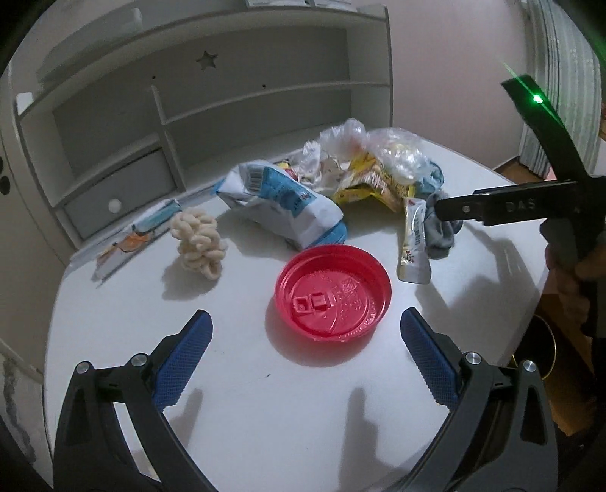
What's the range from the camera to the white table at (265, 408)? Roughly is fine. 12 centimeters
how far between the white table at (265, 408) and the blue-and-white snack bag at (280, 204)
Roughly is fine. 17 centimeters
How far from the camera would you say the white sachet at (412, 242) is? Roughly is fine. 20 centimeters
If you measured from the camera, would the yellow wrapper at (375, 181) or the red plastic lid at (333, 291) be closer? the red plastic lid
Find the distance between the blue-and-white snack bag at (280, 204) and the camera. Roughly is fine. 21 centimeters
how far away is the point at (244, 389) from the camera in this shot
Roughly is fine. 13 centimeters
